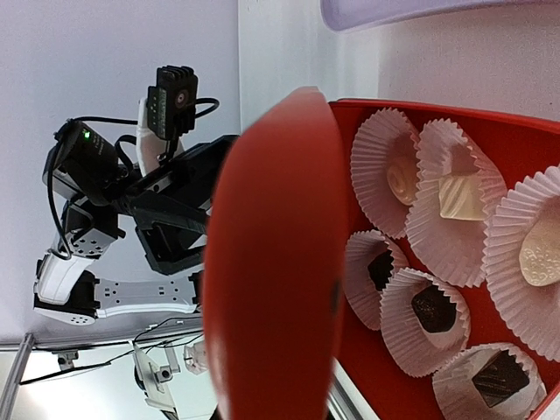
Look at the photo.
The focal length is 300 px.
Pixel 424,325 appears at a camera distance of 180 mm.
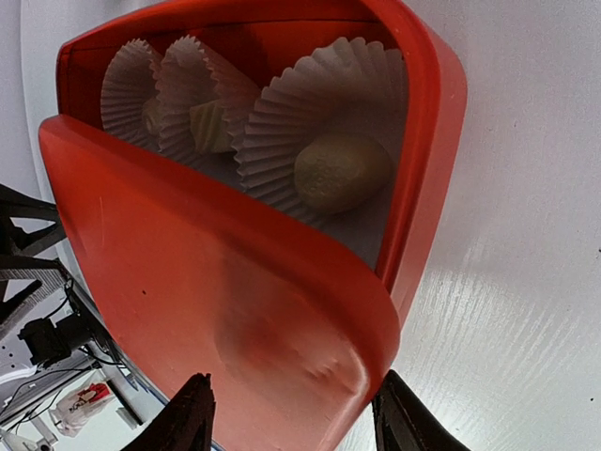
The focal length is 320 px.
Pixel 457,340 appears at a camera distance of 116 mm.
